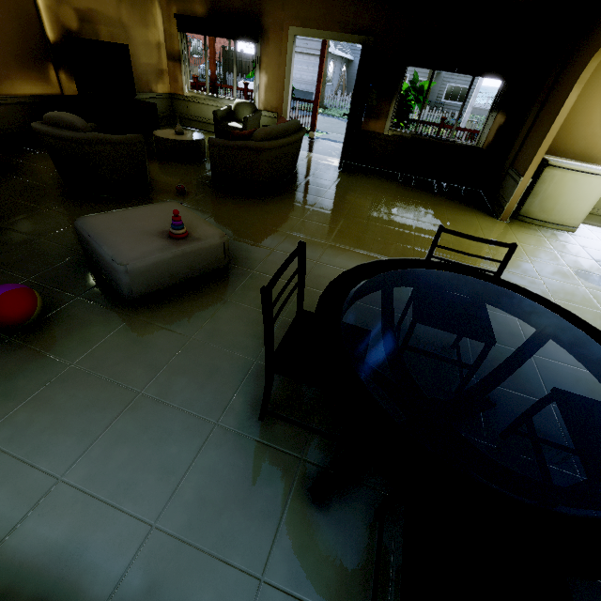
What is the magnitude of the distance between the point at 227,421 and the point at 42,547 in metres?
0.84

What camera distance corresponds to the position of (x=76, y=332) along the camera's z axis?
6.70 feet

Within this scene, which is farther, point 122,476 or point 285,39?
point 285,39

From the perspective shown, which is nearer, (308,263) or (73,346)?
(73,346)

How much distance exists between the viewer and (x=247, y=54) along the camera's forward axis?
86.6 ft

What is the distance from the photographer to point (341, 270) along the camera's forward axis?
313 cm

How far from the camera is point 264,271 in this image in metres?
2.93

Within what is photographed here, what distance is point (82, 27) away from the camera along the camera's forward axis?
5277mm

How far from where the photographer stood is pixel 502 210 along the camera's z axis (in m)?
5.05

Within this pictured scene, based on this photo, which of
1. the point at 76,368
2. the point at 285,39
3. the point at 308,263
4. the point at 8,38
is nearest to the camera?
the point at 76,368

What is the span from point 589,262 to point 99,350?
579cm

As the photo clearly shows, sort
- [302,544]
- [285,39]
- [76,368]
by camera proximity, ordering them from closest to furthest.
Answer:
[302,544], [76,368], [285,39]

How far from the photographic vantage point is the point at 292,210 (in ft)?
14.0

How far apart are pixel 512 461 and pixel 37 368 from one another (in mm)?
2824

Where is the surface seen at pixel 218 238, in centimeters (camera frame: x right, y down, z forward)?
(-71, -54, 260)

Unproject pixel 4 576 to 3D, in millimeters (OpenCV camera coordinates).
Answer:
(-1091, 1015, 1106)

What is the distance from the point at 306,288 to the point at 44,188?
3.68m

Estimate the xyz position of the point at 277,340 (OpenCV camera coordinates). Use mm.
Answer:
(-170, 295, 2225)

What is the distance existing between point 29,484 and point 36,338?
99 cm

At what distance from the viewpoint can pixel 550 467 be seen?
1.71 meters

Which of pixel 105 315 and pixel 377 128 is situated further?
pixel 377 128

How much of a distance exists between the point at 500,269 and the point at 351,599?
1.91 meters

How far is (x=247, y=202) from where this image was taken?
4.29m
